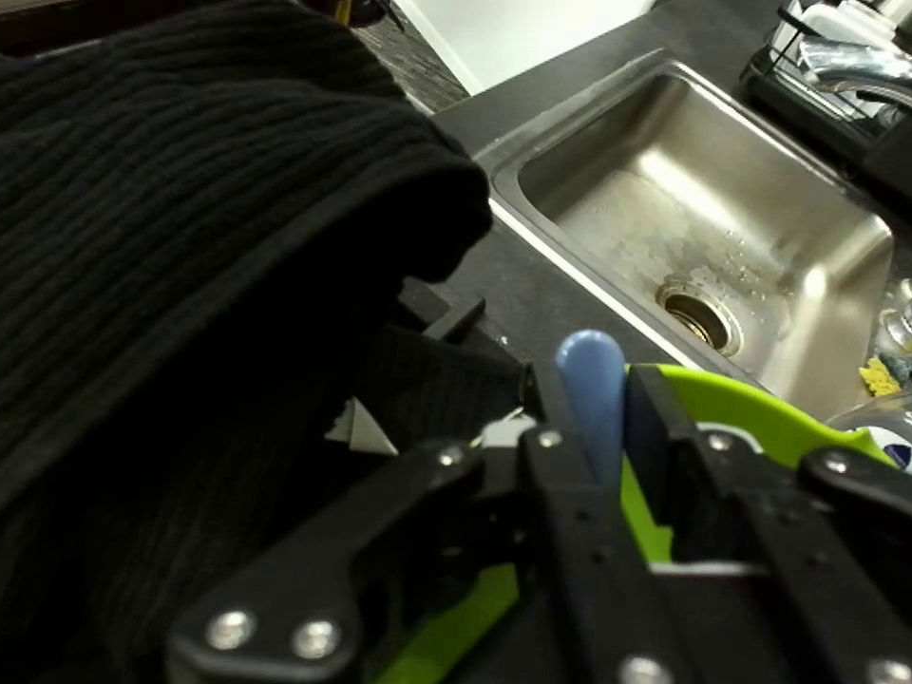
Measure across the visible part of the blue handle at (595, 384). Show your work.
Physical size ≈ 3.6 cm
Edge pixels: (582, 329), (620, 482)
Size in the image = √((620 - 582)² + (482 - 329)²) = 158 px
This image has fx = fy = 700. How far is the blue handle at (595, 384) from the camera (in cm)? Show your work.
Distance = focal length · physical size / size in the image = 700 · 3.6 / 158 = 15.9 cm
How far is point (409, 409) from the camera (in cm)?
27.2
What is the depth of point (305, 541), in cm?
9.6
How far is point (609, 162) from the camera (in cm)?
91.7
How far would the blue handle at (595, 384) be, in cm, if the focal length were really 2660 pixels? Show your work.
Distance = focal length · physical size / size in the image = 2660 · 3.6 / 158 = 60.6 cm
